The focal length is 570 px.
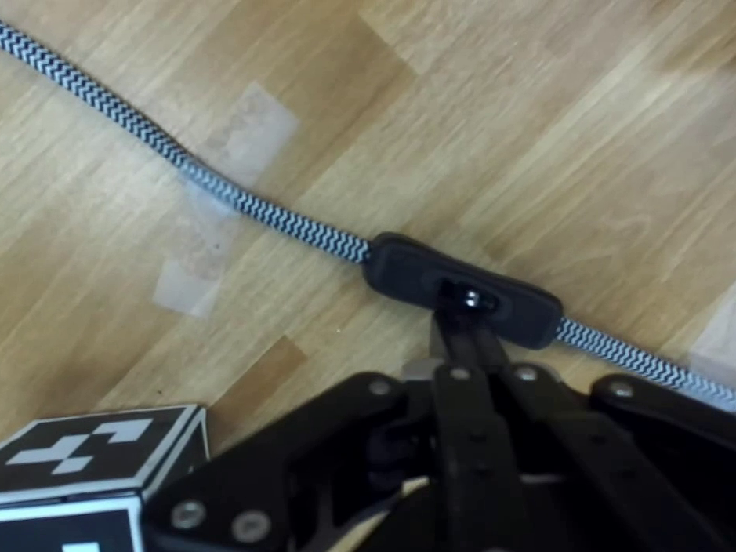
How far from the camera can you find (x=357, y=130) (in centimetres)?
17.0

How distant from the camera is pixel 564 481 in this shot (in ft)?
0.313

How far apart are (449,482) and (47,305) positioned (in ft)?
0.468

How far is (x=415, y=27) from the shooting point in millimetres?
168

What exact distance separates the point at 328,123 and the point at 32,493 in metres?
0.120

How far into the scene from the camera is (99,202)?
0.558 feet

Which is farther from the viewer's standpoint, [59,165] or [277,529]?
[59,165]

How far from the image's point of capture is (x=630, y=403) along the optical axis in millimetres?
115

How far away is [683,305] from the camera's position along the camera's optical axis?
180 millimetres

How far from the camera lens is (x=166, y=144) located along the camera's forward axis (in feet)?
0.547

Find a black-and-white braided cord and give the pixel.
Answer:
[92, 93]

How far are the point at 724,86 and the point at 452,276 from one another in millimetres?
100

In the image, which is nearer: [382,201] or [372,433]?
[372,433]

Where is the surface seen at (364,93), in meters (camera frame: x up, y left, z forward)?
(0.054, 0.001, 0.169)

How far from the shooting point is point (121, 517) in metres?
0.122

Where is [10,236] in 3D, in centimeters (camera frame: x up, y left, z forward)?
(1.2, 10.7, 17.1)

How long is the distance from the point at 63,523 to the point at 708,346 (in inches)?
7.29

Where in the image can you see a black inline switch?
(399, 266)

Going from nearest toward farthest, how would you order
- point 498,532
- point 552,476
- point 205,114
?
point 498,532
point 552,476
point 205,114
